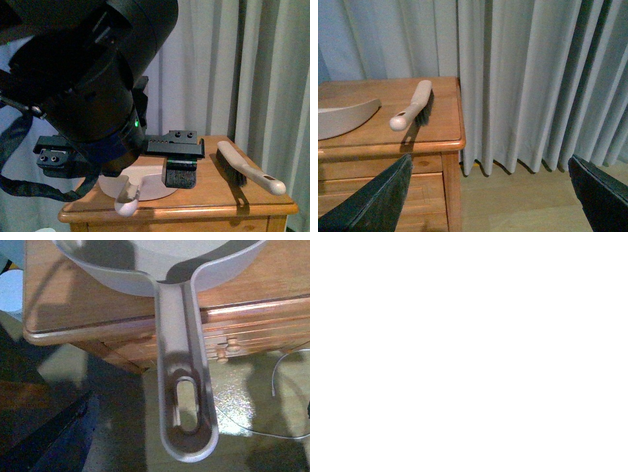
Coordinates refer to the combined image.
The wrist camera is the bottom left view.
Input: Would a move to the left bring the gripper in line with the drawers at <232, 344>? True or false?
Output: False
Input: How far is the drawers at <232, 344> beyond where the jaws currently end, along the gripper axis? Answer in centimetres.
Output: Close to 29.3 centimetres.
